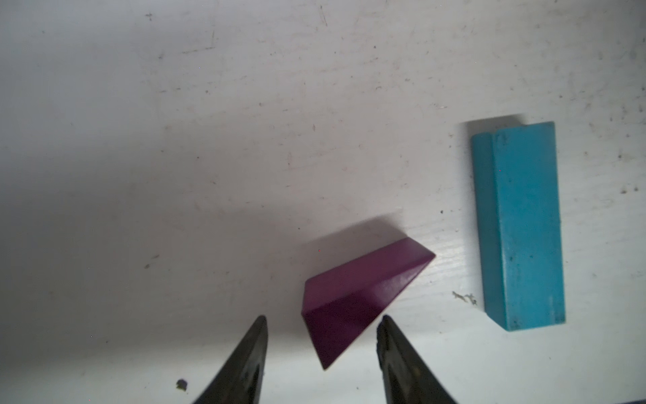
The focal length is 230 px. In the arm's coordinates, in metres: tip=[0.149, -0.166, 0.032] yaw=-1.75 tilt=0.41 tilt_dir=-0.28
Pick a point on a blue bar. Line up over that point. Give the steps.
Blue bar: at (521, 227)
Where the gripper would land: (321, 325)
Error right in the picture ≈ 0.092 m
Error up in the picture ≈ 0.036 m
Picture right, in the arm's axes = (cos(yaw), sin(yaw)) = (cos(-1.75), sin(-1.75)) = (-0.178, -0.984)
Picture up, in the arm's axes = (-sin(yaw), cos(yaw)) = (0.984, -0.178)
Move = error right * picture right + error up * picture up = 0.092 * (-0.178, -0.984) + 0.036 * (0.984, -0.178) = (0.019, -0.097) m
Goal = tip + move = (0.149, -0.166) + (0.019, -0.097) = (0.168, -0.263) m
Length of the move = sqrt(0.019^2 + (-0.097)^2) = 0.099 m
Lined up to begin with (within 0.02 m)? 0.099 >= 0.02, so no
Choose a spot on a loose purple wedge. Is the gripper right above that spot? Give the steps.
Loose purple wedge: at (357, 297)
Where the gripper would land: (321, 325)
Error right in the picture ≈ 0.014 m
Error up in the picture ≈ 0.013 m
Picture right, in the arm's axes = (cos(yaw), sin(yaw)) = (cos(-1.75), sin(-1.75)) = (-0.178, -0.984)
Picture up, in the arm's axes = (-sin(yaw), cos(yaw)) = (0.984, -0.178)
Move = error right * picture right + error up * picture up = 0.014 * (-0.178, -0.984) + 0.013 * (0.984, -0.178) = (0.010, -0.016) m
Goal = tip + move = (0.149, -0.166) + (0.010, -0.016) = (0.159, -0.182) m
Length of the move = sqrt(0.010^2 + (-0.016)^2) = 0.019 m
Lined up (within 0.02 m)? 0.019 < 0.02, so yes
